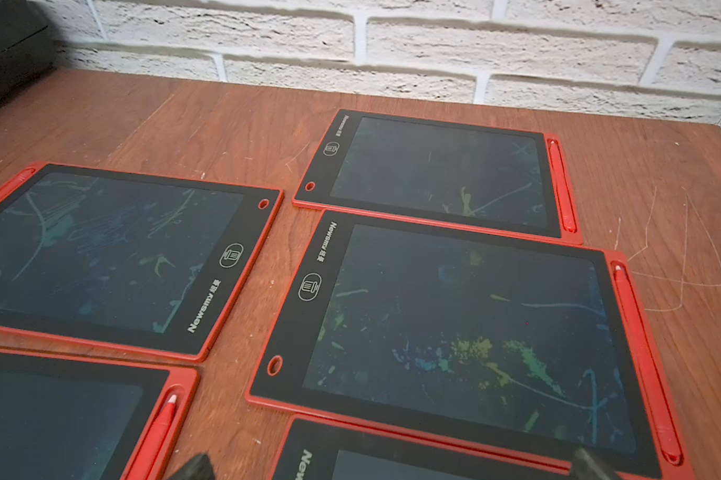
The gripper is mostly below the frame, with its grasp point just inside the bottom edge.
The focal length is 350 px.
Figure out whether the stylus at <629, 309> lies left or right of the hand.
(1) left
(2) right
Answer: (2) right
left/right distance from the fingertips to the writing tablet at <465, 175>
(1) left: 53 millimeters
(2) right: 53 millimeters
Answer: (2) right: 53 millimeters
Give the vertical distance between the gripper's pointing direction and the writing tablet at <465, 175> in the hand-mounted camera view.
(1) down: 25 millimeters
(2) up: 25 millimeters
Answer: (2) up: 25 millimeters
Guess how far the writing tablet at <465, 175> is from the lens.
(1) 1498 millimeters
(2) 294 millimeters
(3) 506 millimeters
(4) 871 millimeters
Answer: (2) 294 millimeters
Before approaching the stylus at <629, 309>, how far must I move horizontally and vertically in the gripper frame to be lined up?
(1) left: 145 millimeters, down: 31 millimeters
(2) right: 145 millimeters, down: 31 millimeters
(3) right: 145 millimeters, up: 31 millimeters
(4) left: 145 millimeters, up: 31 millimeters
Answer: (2) right: 145 millimeters, down: 31 millimeters
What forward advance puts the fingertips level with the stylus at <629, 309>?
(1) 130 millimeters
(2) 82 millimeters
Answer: (1) 130 millimeters
